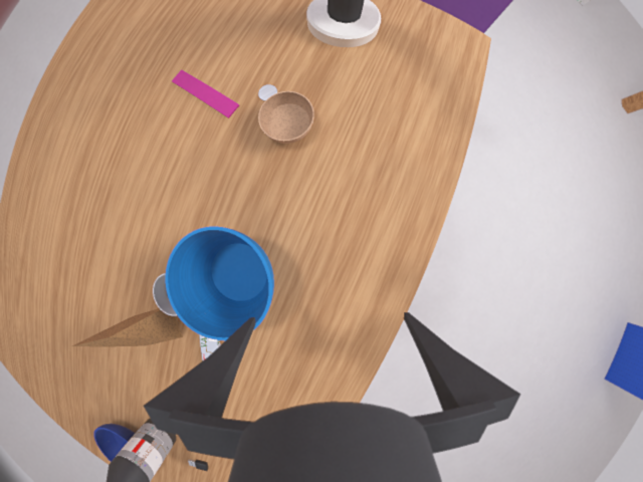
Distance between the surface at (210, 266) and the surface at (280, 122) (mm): 169
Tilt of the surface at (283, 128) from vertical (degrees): 90
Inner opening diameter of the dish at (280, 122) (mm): 53
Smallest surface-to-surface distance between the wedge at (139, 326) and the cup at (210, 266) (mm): 51
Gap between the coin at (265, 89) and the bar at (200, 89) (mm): 24
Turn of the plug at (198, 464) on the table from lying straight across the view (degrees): 4
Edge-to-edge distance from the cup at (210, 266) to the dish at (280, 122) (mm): 96
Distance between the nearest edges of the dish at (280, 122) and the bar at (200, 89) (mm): 36
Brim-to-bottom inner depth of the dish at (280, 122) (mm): 20
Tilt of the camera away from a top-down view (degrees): 3
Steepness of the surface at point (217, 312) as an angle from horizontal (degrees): 76
